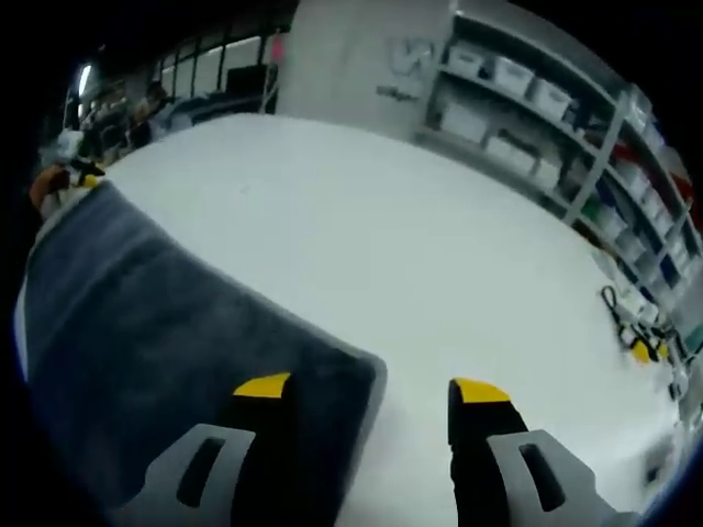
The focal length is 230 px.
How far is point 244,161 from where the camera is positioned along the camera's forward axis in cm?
36.9

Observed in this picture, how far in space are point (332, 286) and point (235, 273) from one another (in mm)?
93

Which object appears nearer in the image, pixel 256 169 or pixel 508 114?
pixel 256 169

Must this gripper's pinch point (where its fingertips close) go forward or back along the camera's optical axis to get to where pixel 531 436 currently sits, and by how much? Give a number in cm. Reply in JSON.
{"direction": "back", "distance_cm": 7.7}

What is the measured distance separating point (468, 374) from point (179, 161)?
633 mm

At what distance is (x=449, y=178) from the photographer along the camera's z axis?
51.4 centimetres

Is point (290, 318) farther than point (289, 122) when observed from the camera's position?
No

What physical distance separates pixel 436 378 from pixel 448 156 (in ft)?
7.742

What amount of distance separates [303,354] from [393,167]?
0.442m

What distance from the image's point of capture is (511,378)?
17.3cm

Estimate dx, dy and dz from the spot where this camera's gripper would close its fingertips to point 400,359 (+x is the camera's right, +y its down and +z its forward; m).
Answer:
(0.016, 0.011, 0.044)

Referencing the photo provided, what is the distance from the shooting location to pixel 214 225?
0.761ft

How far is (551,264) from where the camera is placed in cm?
35.0

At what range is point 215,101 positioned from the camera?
4.732 ft

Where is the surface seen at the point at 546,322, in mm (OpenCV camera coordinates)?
(238, 64, 235)

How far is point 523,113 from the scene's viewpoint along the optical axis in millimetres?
1449

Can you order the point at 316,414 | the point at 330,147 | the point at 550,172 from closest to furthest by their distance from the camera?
the point at 316,414, the point at 330,147, the point at 550,172

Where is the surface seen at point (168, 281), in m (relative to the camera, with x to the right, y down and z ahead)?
(-0.187, 0.007, 0.163)

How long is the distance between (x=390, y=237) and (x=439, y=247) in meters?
0.067

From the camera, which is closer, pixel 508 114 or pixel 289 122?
pixel 289 122

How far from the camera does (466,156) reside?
1935 mm

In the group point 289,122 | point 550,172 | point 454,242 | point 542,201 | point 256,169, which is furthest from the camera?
point 542,201

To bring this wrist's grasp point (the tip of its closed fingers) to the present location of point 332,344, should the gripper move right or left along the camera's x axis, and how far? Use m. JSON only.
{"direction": "left", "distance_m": 0.036}

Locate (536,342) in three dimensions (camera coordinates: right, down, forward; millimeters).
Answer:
(198, 79, 209)

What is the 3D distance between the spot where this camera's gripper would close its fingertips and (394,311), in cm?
8.0

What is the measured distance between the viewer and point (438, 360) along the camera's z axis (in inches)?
6.94

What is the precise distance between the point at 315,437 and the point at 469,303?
7.62 inches
